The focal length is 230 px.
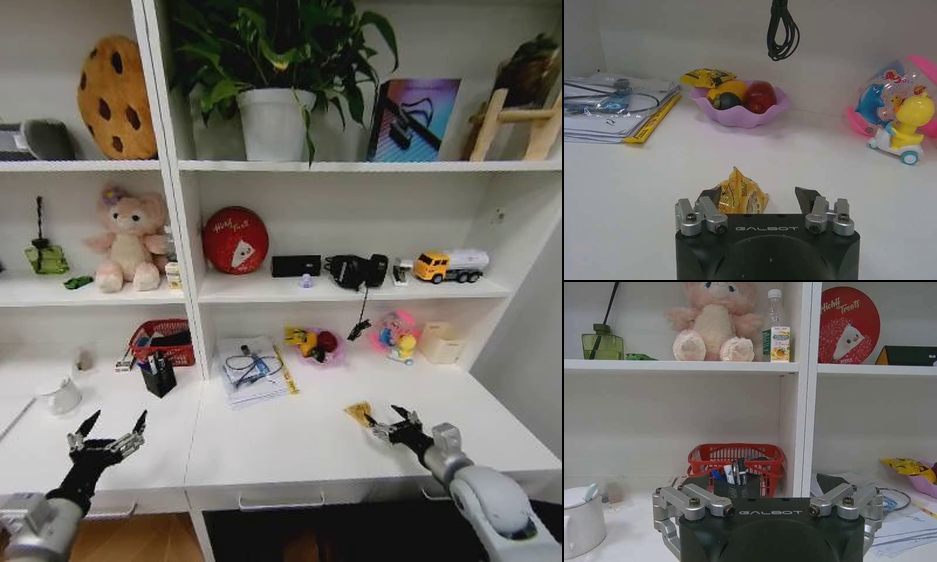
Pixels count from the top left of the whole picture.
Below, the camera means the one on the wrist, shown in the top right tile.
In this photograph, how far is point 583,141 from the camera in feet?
1.19

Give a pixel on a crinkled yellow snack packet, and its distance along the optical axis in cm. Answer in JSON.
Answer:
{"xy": [740, 194], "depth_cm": 22.5}

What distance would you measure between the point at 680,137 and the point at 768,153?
16.1cm

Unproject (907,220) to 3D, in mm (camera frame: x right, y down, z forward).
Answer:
(207, 100, 289)

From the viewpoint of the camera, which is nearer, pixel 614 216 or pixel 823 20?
pixel 614 216

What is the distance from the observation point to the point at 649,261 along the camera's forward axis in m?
0.21

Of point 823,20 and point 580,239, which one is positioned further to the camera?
point 823,20

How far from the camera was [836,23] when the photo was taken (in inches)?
19.11

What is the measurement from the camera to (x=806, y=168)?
14.39 inches

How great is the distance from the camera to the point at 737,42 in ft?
1.77

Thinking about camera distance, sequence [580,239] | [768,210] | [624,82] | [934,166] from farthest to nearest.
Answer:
[624,82] > [934,166] > [768,210] > [580,239]

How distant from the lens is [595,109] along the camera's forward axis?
0.42 meters

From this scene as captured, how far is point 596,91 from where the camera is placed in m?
0.45

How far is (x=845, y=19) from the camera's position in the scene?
47.9 cm

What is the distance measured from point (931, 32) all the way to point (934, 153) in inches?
9.72

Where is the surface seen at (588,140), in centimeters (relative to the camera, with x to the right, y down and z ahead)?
(-25.6, -0.3, 36.5)

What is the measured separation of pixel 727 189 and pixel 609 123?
289mm

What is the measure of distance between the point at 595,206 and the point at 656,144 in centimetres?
14.2
